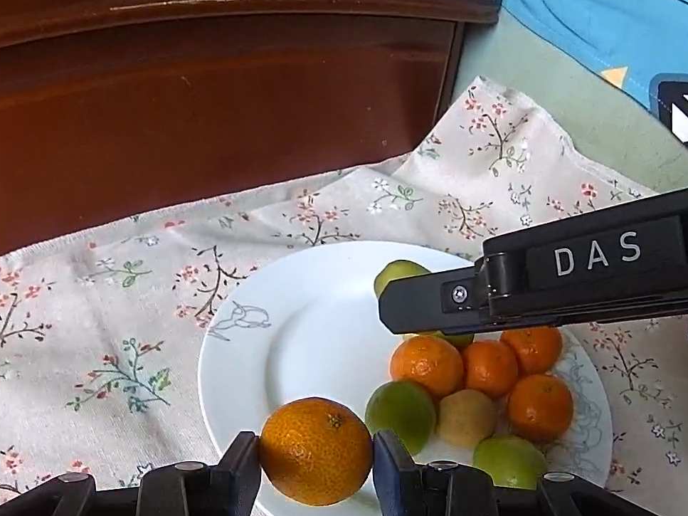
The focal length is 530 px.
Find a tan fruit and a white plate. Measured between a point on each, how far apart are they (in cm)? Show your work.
Tan fruit: pixel (465, 416), depth ~ 21.7 cm
White plate: pixel (306, 337), depth ~ 26.8 cm
Difference in the image plane ~ 7.6 cm
Depth difference = 26.8 - 21.7 = 5.1 cm
Distance = sqrt(difference in the image plane**2 + depth difference**2) = sqrt(7.6**2 + 5.1**2) = 9.2 cm
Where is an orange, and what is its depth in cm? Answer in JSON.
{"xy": [315, 450], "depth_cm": 14.2}
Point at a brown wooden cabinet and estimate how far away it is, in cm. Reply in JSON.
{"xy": [121, 107], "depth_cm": 26.2}
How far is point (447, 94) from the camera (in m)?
0.395
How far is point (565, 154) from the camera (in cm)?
31.6
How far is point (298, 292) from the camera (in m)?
0.284
